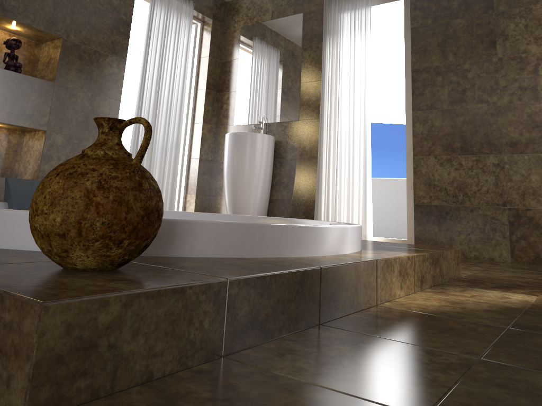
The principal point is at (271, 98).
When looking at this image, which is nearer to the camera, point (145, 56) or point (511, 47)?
point (511, 47)

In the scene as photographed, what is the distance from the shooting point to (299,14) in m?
4.49

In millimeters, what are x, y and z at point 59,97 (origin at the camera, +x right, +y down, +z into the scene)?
(-1574, -3, 3397)

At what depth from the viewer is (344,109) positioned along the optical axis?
3971mm

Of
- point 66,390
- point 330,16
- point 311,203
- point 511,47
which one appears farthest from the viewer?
point 330,16

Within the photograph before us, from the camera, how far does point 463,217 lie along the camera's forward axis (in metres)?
3.23

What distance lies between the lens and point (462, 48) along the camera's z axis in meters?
3.52

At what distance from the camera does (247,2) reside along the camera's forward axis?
495 centimetres

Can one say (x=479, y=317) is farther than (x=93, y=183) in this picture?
Yes

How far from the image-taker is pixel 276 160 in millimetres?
4260

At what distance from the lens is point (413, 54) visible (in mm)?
3731

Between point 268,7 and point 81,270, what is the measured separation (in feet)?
13.7

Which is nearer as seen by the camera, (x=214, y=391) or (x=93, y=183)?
(x=214, y=391)

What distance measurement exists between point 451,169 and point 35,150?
3031 millimetres

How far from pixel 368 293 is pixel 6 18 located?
302 centimetres

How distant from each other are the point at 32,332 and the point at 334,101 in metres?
3.58

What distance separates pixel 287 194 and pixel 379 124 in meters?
14.9

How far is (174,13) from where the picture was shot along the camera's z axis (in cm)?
443

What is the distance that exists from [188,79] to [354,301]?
3884 millimetres

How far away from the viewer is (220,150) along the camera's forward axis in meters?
4.68

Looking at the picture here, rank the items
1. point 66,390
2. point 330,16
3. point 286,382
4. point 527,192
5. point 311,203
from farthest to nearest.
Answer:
1. point 330,16
2. point 311,203
3. point 527,192
4. point 286,382
5. point 66,390

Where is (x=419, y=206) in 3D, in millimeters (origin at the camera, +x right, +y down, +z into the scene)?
(1115, 817, 3422)

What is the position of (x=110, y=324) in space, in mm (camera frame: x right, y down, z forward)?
(-210, 297, 598)
